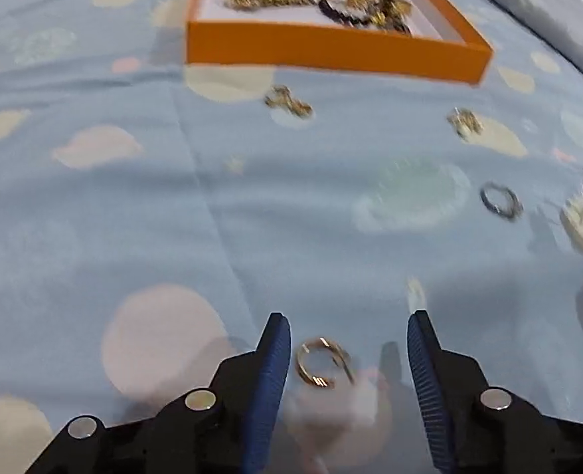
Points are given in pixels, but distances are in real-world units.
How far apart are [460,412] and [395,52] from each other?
22.8cm

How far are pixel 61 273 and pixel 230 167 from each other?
0.09 m

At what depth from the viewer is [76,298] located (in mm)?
143

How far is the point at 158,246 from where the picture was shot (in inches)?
6.33

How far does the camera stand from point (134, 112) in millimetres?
205

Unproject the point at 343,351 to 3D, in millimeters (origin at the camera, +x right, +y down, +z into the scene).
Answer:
(18, 42, 143)

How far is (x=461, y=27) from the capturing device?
272 millimetres

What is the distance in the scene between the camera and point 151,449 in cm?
6.5

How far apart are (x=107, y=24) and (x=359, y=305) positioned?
27.6 centimetres

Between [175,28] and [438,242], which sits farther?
[175,28]

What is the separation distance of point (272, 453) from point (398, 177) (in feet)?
0.46

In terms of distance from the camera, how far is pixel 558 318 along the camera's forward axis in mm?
158

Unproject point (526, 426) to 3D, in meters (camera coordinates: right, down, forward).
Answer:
(0.043, 0.037, 0.062)

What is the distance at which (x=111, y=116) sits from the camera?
20.3 centimetres

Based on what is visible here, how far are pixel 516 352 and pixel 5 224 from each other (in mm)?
233

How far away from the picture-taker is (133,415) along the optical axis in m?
0.12

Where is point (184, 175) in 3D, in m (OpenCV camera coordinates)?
(-0.050, -0.028, 0.184)

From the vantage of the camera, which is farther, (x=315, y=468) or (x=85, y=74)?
(x=85, y=74)

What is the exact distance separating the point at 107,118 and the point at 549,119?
11.78 inches

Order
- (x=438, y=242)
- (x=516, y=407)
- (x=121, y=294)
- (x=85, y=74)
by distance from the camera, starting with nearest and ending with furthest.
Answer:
(x=516, y=407) → (x=121, y=294) → (x=438, y=242) → (x=85, y=74)

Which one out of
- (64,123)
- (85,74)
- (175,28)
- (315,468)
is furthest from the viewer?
(175,28)

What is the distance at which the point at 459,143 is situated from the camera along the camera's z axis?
219 mm

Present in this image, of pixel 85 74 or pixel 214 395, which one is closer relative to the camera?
pixel 214 395
